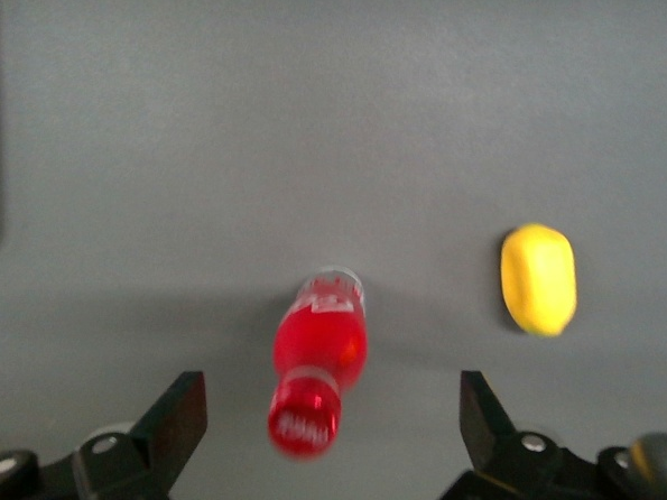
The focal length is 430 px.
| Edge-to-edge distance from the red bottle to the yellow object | 0.108 meters |
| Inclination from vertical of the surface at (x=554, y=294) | 86° |
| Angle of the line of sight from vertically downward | 8° |
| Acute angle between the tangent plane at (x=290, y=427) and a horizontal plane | 15° |
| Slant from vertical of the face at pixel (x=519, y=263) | 25° |
